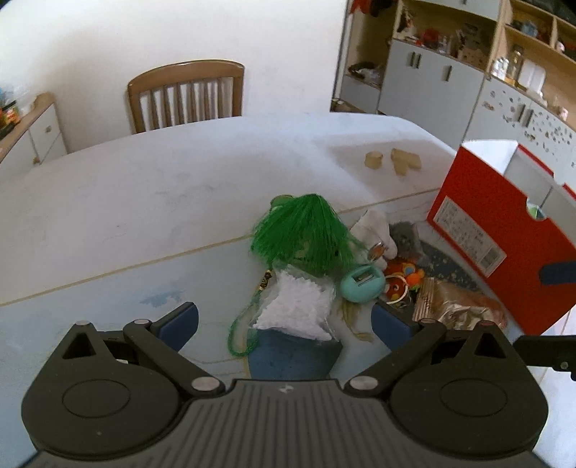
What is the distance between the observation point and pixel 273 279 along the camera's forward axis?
21.0cm

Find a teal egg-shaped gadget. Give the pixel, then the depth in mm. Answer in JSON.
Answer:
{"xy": [361, 282], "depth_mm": 209}

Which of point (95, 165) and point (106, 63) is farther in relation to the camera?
point (106, 63)

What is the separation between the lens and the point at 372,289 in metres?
0.204

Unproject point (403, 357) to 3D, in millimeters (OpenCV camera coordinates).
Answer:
(34, 34, 70)

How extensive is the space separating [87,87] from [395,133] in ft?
3.433

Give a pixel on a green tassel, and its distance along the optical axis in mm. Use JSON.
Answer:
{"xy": [306, 234], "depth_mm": 207}

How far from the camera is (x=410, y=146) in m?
0.463

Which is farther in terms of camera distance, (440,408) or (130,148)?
(130,148)

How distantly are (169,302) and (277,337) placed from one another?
88mm

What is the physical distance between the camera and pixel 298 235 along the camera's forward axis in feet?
0.682

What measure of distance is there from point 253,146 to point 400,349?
0.361 metres

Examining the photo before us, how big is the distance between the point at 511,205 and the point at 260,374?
0.268m

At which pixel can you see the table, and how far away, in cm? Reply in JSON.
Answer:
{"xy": [108, 202], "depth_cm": 26.4}

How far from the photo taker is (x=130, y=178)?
0.984 feet

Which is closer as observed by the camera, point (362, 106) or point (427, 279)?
point (427, 279)

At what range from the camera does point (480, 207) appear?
228mm

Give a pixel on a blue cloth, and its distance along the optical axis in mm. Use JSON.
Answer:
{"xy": [295, 356], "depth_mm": 176}

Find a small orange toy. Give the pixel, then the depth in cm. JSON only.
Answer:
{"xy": [403, 281], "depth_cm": 21.8}

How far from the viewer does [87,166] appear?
311mm

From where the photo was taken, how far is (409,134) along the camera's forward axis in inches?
20.01

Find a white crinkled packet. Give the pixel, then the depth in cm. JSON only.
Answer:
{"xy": [295, 306], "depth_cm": 18.6}

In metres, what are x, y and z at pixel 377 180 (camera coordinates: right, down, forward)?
(0.126, -0.086, 0.356)
